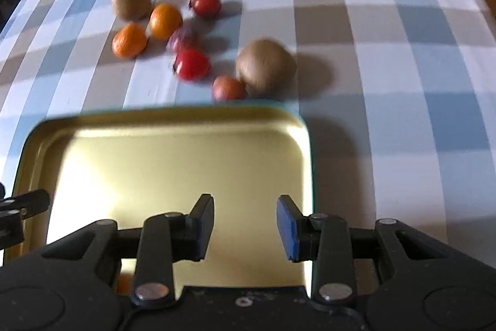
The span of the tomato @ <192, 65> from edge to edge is 1.5 inches.
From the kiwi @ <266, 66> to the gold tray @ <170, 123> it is 4.2 inches.
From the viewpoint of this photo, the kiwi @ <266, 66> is 10.7 inches away.
